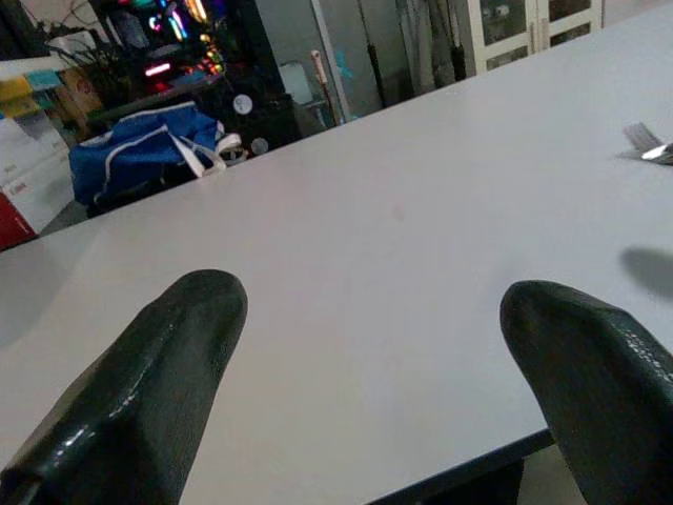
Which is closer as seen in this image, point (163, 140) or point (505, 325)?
point (505, 325)

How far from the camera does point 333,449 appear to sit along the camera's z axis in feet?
0.754

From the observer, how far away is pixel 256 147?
42.03 inches

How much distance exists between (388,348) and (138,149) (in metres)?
0.709

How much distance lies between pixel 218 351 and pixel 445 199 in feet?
1.245

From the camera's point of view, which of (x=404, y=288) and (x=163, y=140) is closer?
(x=404, y=288)

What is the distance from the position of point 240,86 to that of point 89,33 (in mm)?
494

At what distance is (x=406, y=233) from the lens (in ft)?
1.320

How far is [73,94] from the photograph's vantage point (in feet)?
3.484

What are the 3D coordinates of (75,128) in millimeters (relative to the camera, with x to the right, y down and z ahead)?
(-684, -318, 1083)

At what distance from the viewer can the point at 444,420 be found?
22.7 centimetres

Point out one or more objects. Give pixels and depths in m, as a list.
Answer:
- fork (644, 142): 0.392 m
- blue bag (153, 146): 0.806 m

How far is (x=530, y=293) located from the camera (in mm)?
92

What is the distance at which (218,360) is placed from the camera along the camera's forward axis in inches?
3.52

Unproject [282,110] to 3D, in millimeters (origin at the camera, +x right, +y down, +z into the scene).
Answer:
(-155, -366, 1099)

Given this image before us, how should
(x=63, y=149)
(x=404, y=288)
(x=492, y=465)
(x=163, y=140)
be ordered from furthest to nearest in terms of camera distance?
(x=63, y=149)
(x=163, y=140)
(x=404, y=288)
(x=492, y=465)

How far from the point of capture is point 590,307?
75mm

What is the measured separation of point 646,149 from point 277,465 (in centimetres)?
40.8
